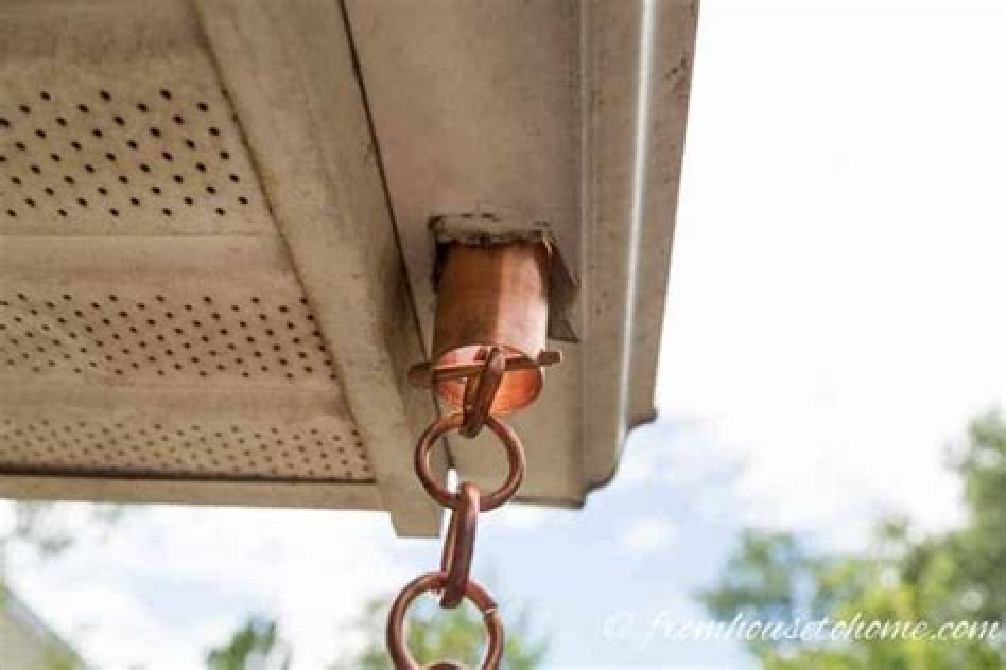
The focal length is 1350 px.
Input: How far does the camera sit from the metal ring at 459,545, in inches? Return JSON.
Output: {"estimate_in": 17.8}
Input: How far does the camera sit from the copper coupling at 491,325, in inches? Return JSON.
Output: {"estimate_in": 21.9}
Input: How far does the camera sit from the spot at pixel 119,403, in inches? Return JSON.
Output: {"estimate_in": 27.3}
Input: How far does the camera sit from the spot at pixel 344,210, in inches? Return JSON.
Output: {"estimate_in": 21.1}
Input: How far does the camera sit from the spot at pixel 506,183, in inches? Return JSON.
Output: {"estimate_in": 22.3}
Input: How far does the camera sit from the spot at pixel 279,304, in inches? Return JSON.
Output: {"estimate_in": 23.6}
